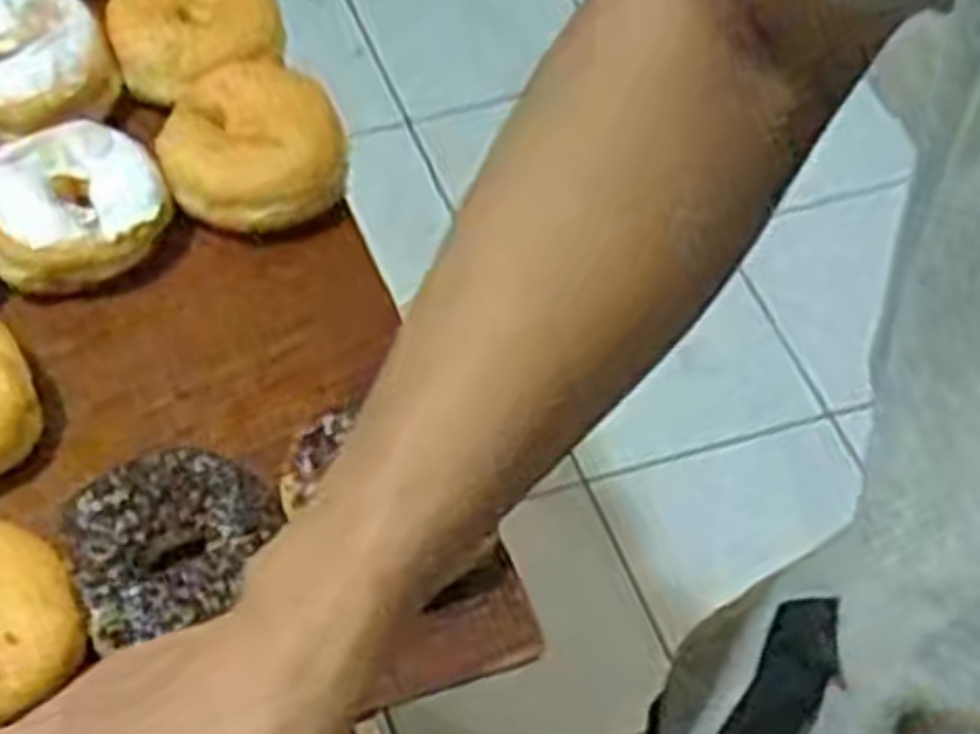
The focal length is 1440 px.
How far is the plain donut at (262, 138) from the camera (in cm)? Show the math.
Edge pixels: (153, 147), (348, 147)
Physical size ~ 10.0 cm
Size in the image = 348 - 153 = 195 px
Distance = focal length * physical size / size in the image = 1440 * 10.0 / 195 = 73.8 cm
